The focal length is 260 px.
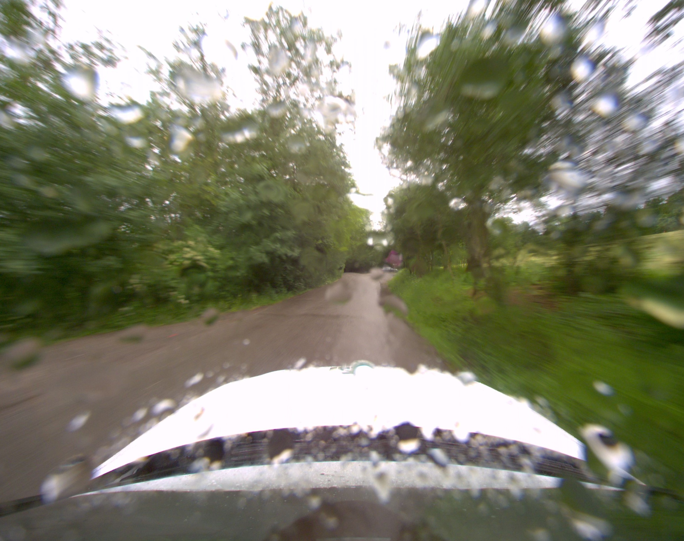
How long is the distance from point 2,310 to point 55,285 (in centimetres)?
393

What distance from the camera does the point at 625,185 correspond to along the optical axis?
553 cm

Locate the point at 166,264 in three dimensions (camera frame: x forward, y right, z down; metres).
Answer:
(9.71, -6.84, -0.17)

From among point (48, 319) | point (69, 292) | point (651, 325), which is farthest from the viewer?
point (69, 292)

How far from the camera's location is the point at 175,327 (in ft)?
29.1

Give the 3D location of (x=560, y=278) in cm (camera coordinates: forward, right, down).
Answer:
(583, 485, 22)

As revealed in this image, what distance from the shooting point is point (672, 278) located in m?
4.37

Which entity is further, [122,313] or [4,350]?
[122,313]

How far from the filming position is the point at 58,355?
6215 millimetres

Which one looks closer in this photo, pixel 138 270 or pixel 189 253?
pixel 189 253

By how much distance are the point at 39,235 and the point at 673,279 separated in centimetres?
1530

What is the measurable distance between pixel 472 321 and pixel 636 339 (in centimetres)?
335

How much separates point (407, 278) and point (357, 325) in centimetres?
1256

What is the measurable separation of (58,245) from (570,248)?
13.8 metres

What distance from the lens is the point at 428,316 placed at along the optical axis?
27.9ft

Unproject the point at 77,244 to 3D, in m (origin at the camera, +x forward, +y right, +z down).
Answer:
(7.78, -8.17, -0.73)

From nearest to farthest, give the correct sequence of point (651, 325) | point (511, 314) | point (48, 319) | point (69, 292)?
point (651, 325) → point (511, 314) → point (48, 319) → point (69, 292)

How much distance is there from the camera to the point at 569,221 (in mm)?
5782

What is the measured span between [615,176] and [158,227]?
560 inches

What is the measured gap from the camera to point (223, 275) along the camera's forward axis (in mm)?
10722

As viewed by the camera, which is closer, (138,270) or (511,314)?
(511,314)

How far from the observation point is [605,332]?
3365 mm

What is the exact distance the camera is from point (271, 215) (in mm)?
14074
